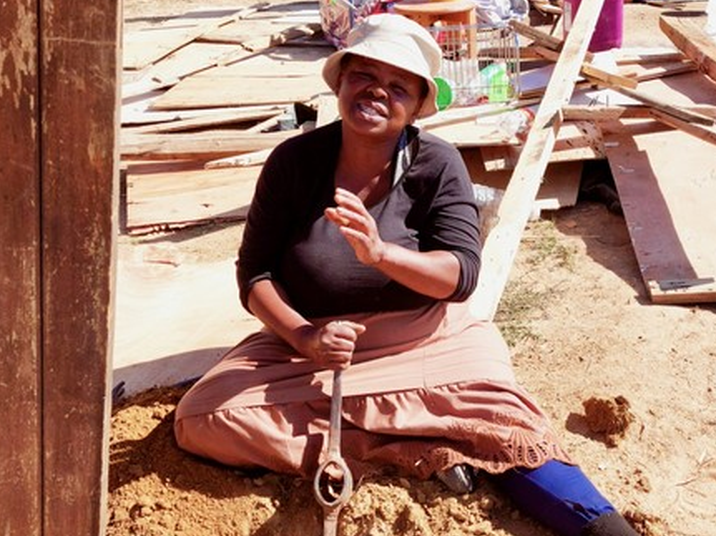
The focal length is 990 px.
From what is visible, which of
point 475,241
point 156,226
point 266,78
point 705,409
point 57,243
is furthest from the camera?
point 266,78

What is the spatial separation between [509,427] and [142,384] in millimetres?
1603

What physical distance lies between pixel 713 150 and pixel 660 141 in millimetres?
291

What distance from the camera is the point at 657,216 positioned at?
4672mm

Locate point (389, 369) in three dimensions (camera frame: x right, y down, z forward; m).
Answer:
(0.09, 0.29, 2.81)

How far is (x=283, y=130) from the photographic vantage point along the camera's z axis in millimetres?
6230

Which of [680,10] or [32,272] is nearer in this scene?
[32,272]

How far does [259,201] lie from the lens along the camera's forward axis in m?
2.87

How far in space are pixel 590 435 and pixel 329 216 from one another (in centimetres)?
140

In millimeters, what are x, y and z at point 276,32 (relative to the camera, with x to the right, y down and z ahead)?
(-796, -2341, 10012)

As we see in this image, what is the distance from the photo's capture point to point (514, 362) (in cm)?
379

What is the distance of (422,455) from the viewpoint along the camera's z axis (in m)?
2.73

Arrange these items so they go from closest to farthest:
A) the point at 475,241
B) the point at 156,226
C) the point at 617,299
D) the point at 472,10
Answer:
the point at 475,241
the point at 617,299
the point at 156,226
the point at 472,10

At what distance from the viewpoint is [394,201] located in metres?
2.81

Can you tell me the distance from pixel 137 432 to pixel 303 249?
2.83 feet

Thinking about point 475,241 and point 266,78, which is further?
point 266,78

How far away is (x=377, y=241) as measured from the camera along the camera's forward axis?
2.51 metres

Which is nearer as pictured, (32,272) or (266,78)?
(32,272)

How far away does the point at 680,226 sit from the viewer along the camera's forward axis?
4553mm

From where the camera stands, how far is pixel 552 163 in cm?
535

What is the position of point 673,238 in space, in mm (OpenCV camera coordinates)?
(1463, -140, 4482)

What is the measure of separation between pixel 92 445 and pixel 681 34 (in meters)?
5.00

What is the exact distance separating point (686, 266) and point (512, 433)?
1.98 metres
